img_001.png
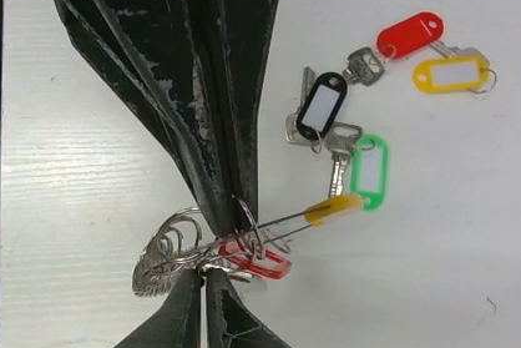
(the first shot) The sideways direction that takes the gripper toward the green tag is right.
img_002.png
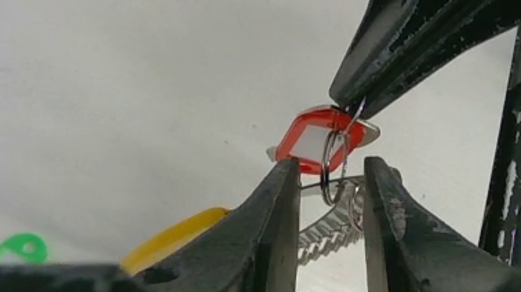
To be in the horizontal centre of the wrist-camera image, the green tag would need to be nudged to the right.
